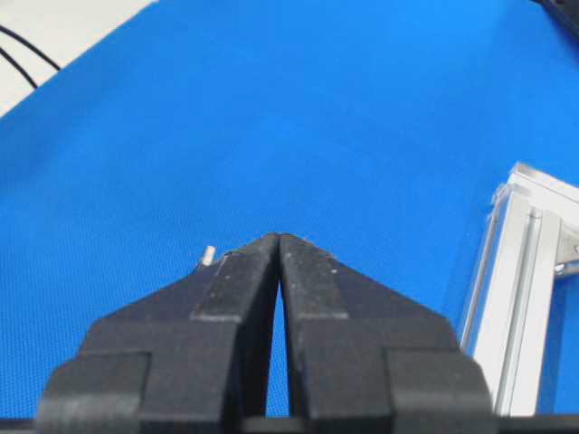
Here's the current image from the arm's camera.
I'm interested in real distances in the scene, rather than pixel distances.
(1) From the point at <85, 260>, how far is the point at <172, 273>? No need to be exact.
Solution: I'd say 4 centimetres.
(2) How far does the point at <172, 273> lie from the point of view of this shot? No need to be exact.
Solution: 27 centimetres, roughly.
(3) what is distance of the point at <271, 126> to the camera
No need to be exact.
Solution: Around 35 centimetres.
